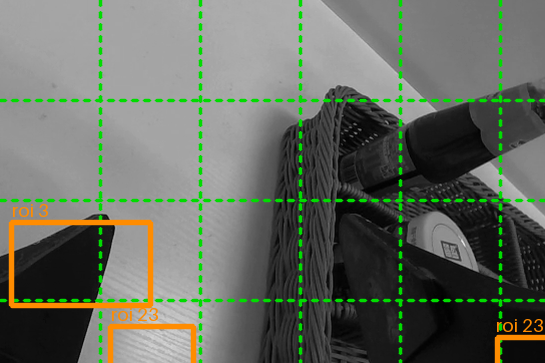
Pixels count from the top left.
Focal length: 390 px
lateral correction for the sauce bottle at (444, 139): Right
